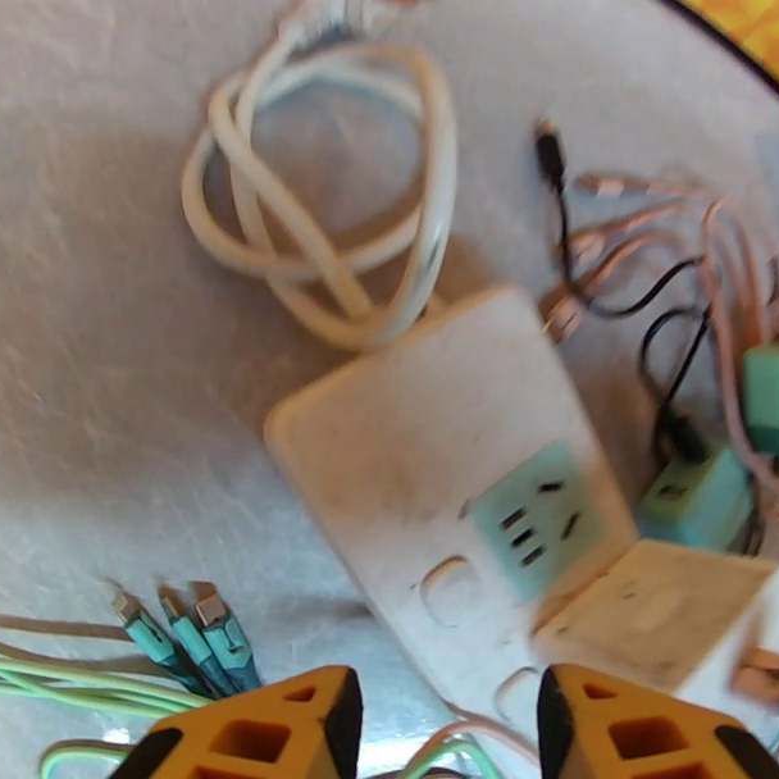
alignment move for the power strip at pixel (443, 460)? [cm] Use signs: + is right and up.

-0.1, 1.3

Moving forward 3 cm along where it's aimed, does the hand stay short of the power strip at pixel (443, 460)?

Yes

